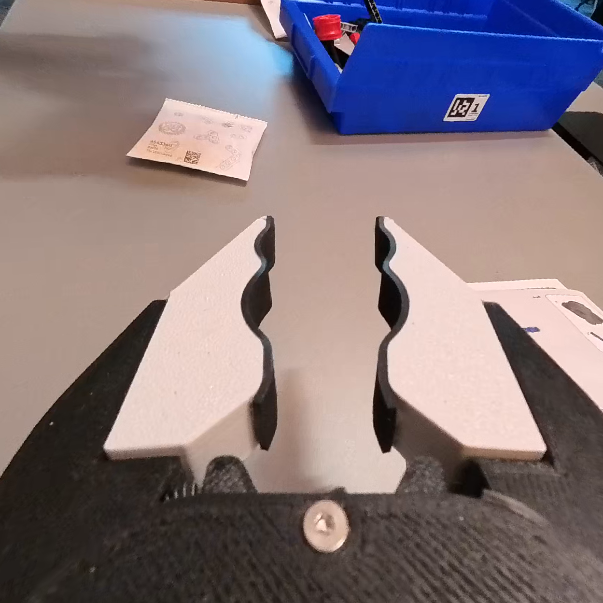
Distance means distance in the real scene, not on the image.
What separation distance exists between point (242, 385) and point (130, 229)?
0.221 m

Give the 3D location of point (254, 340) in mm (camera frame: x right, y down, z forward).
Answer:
(-10, 7, 84)

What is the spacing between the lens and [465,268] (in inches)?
10.95

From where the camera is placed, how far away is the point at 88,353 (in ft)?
0.698

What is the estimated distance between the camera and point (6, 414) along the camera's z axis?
0.193m

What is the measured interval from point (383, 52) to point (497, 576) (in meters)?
0.330

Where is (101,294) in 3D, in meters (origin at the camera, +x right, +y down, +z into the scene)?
(-0.114, -0.006, 0.232)

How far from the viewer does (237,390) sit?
2.93 inches

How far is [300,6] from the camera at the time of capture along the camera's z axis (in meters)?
0.407

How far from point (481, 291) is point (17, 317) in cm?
27.7

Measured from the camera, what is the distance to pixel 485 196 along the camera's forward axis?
1.082 ft

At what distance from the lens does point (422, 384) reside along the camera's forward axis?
7.4 centimetres

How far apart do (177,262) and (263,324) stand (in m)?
0.070

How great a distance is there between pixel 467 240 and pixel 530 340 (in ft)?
0.775

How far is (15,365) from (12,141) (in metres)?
0.190

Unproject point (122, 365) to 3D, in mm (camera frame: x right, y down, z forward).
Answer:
(-35, 12, 80)

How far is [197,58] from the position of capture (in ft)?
1.312

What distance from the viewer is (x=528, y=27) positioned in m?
0.413
